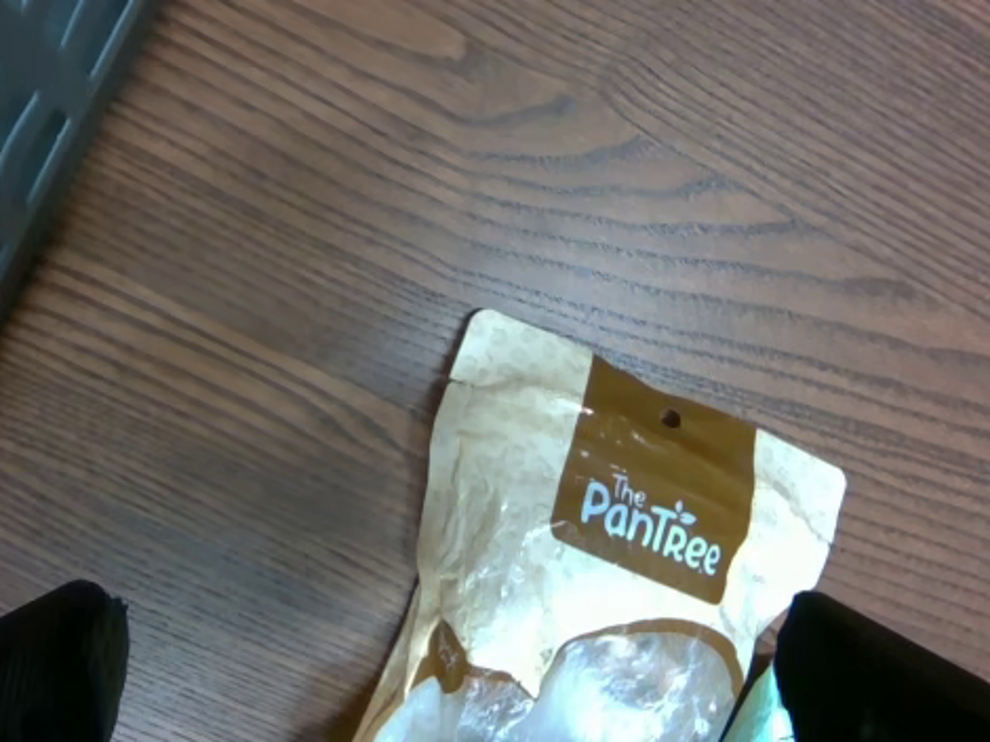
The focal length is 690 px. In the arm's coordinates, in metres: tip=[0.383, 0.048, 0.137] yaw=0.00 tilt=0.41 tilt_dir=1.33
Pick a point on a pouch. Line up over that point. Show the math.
Pouch: at (651, 506)
Going straight down, the gripper lands at: (394, 454)
Error right in the image ≈ 0.081 m
Error up in the image ≈ -0.012 m
Image right, in the arm's axes = (cos(yaw), sin(yaw)) = (cos(0.00), sin(0.00)) = (1.000, 0.000)
Image up, in the arm's axes = (-sin(yaw), cos(yaw)) = (0.000, 1.000)
Move = error right × image right + error up × image up = 0.081 × (1.000, 0.000) + (-0.012) × (0.000, 1.000) = (0.081, -0.012) m
Goal = tip + move = (0.383, 0.048) + (0.081, -0.012) = (0.464, 0.036) m
Distance to move = √(0.081² + (-0.012)²) = 0.082 m
Lined up already (within 0.02 m)? 0.082 ≥ 0.02, so no
